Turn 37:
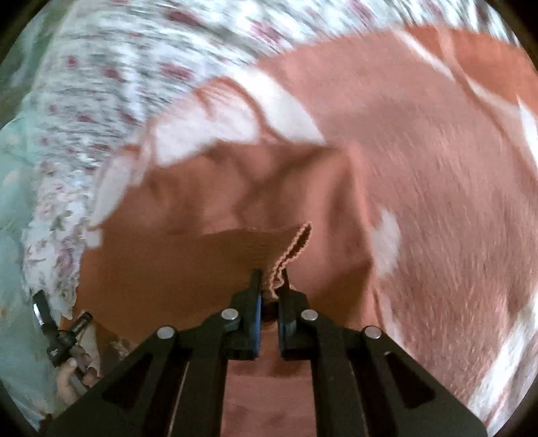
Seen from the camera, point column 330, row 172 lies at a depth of 180 millimetres.
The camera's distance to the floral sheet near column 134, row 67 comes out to 207 millimetres.
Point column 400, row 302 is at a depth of 129 millimetres.
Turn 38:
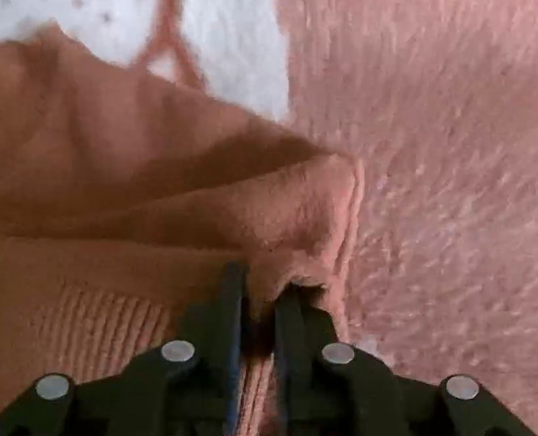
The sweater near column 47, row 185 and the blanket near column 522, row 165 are 200 millimetres apart.
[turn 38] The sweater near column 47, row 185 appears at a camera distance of 159 millimetres.
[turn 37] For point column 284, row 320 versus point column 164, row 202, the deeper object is point column 164, row 202.
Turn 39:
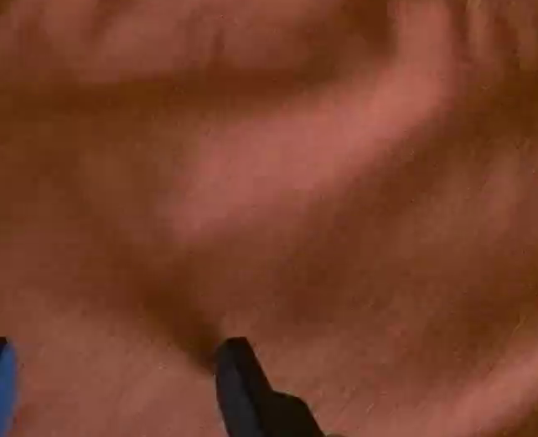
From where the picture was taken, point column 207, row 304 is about 159 millimetres away.
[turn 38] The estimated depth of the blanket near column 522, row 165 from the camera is 137 millimetres.
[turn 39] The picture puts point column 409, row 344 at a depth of 156 millimetres.
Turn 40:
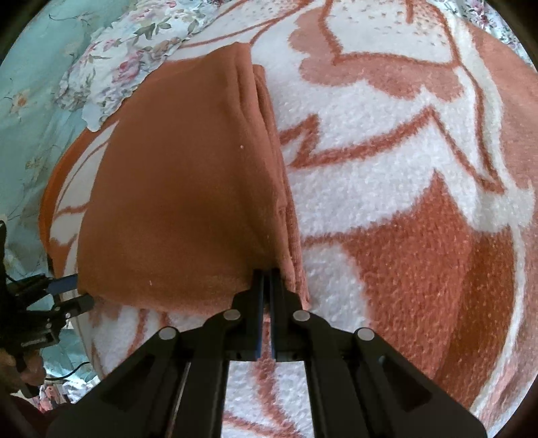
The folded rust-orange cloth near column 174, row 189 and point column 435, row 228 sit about 182 millimetres from each other.
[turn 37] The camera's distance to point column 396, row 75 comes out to 178 millimetres.
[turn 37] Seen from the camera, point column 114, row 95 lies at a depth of 242 millimetres.
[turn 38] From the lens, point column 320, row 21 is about 179 millimetres away.
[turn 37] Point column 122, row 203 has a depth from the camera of 322 millimetres.
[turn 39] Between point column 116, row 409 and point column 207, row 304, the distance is 44 millimetres.
